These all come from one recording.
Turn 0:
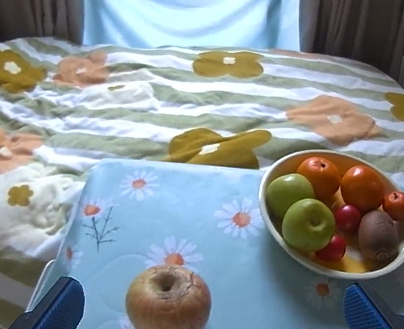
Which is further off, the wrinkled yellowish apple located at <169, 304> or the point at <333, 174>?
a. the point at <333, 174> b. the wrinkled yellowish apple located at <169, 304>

a

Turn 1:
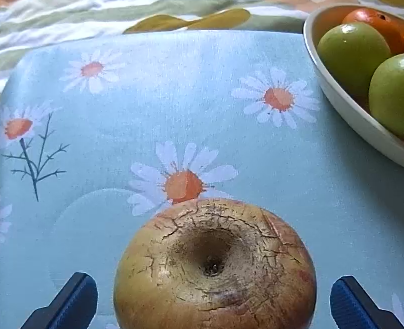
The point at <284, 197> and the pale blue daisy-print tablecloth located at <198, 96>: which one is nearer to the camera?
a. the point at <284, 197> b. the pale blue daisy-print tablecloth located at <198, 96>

a

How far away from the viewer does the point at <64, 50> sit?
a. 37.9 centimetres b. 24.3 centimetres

b

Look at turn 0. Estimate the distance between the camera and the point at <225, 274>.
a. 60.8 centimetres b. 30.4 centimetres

b

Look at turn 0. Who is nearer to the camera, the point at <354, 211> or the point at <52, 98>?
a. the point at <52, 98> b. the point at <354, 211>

b

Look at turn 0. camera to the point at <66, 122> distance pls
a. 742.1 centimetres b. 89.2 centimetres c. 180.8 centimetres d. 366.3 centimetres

b

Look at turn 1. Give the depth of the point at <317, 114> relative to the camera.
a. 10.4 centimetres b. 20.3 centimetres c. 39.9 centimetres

b

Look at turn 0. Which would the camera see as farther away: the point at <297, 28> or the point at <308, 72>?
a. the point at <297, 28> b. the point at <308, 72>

a

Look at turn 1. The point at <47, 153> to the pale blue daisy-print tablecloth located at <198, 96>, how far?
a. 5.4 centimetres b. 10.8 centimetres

b

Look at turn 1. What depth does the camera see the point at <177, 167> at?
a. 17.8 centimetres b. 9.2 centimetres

a

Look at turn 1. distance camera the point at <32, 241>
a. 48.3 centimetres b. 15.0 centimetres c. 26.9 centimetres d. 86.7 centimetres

b

